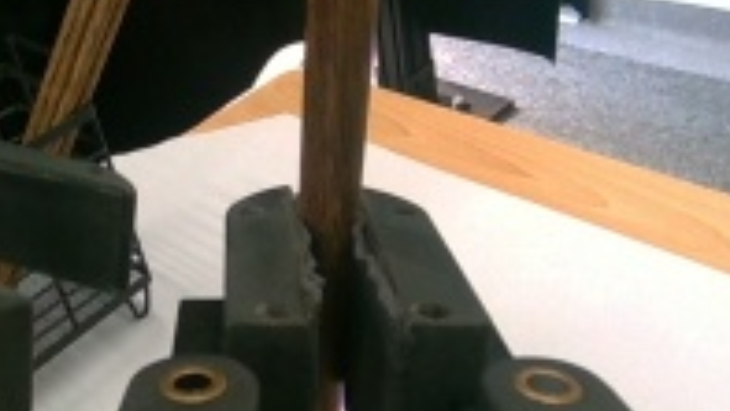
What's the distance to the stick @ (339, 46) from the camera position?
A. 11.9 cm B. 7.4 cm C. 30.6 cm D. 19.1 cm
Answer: B
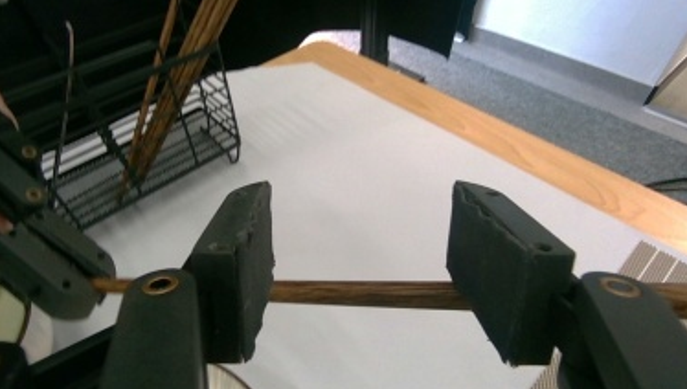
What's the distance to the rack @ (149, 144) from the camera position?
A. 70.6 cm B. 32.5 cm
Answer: B
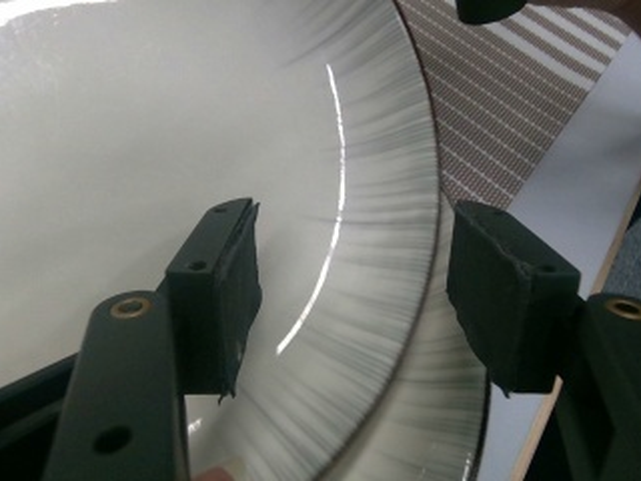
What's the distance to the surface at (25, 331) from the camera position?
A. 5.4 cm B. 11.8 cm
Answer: B
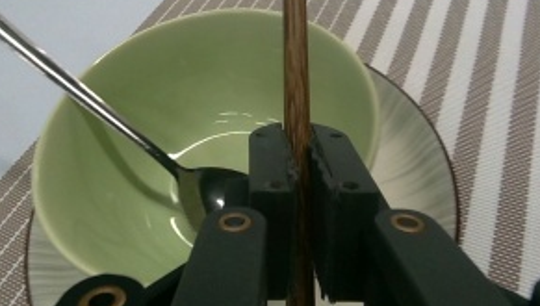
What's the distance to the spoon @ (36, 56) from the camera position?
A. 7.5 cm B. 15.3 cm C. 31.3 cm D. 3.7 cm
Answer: B
